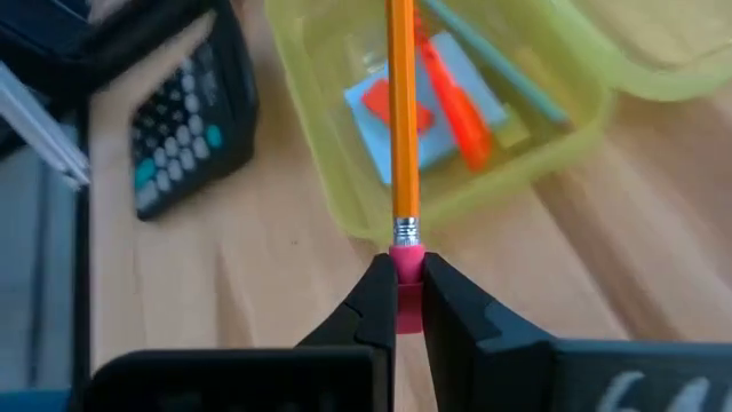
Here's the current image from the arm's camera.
If I'm looking through this camera, how far away is the point at <340, 230>?
A. 47 cm
B. 22 cm
Answer: B.
From this vantage point, how far off is the pencil near <399, 115>?
A. 10 cm
B. 30 cm
C. 17 cm
Answer: A.
Ranking the point at <659, 123> and the point at <391, 20> by distance from the camera, which comes out farther?
A. the point at <659, 123>
B. the point at <391, 20>
Answer: A.
what is distance of the point at <649, 198> to the camera
A. 4 cm
B. 8 cm
C. 16 cm
Answer: C.
Range to the point at <149, 141>?
A. 29 cm
B. 204 cm
C. 55 cm
D. 106 cm
Answer: A.
